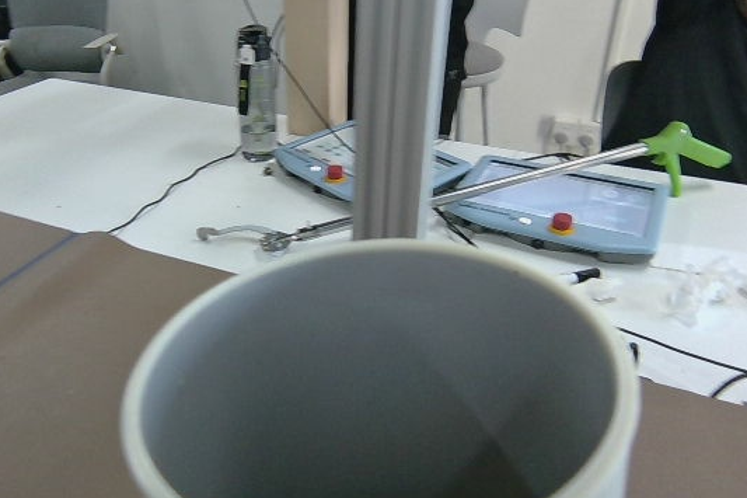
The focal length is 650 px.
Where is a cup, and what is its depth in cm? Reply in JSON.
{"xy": [373, 394], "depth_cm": 14.6}
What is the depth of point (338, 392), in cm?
14.5
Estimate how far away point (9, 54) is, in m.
2.682
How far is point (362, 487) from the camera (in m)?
0.153
